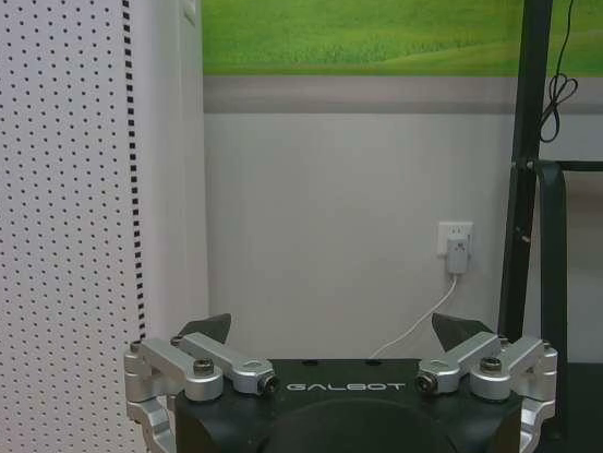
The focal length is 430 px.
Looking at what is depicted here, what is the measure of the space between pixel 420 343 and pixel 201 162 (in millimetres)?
714

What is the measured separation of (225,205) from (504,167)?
2.237ft

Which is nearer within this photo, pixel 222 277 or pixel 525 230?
pixel 525 230

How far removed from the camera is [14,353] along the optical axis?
585mm

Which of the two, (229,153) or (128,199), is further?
(229,153)

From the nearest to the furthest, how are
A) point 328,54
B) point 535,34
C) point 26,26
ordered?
point 26,26
point 535,34
point 328,54

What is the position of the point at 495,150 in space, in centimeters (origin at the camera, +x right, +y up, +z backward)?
(46.5, 18.3, -101.7)

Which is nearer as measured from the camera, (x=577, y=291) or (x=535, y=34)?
(x=535, y=34)

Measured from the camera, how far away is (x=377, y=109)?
3.302ft

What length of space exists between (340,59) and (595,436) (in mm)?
925

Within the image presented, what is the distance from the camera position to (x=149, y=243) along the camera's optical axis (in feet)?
1.877

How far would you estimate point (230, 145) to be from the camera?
102.6cm

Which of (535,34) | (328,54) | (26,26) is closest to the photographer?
(26,26)

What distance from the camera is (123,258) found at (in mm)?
563

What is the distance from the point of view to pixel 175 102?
0.625 m

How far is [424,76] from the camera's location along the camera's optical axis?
992 millimetres

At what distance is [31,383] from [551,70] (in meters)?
1.182

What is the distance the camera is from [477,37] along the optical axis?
0.975m

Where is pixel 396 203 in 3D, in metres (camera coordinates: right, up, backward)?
(0.231, 0.055, -1.043)

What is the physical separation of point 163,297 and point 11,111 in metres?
0.299

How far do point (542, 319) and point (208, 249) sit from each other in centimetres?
74.3

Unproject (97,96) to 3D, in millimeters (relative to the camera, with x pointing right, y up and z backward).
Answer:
(-251, 160, -530)

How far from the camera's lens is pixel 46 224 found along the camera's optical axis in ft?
1.825
